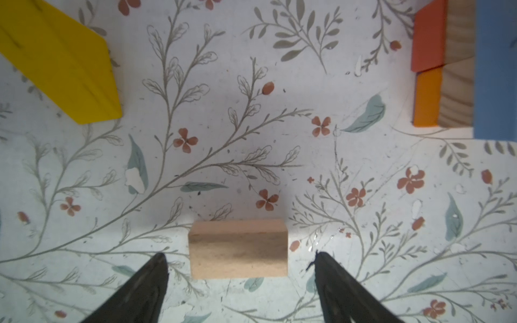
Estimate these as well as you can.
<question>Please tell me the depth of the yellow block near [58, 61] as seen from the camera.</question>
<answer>Approx. 81 millimetres.</answer>
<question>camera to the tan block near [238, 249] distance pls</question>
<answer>Approx. 106 millimetres.</answer>
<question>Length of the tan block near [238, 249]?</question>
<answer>Approx. 58 millimetres.</answer>
